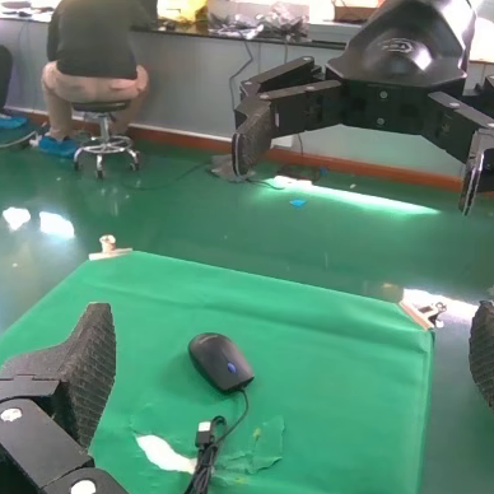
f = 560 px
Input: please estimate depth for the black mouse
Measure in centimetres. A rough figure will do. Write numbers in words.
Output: Seventy-four centimetres
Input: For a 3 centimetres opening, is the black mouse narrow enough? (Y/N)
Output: N
